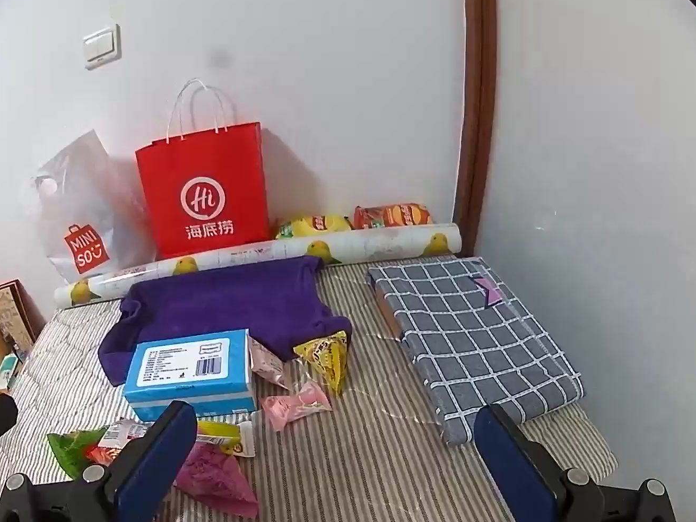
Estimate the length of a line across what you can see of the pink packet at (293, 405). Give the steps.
True size ≈ 6.9 cm
Endpoints: (267, 416), (324, 393)
Apparent size = √((324 - 267)² + (416 - 393)²) = 61 px
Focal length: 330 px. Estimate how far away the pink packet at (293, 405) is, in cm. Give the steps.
Distance from the camera = focal length × true size / apparent size = 330 × 6.9 / 61 = 37.3 cm
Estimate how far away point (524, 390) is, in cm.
34.7
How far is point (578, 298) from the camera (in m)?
0.453
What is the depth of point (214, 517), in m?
0.256
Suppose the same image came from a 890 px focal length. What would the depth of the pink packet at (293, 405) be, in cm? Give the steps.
Distance from the camera = focal length × true size / apparent size = 890 × 6.9 / 61 = 100.7 cm
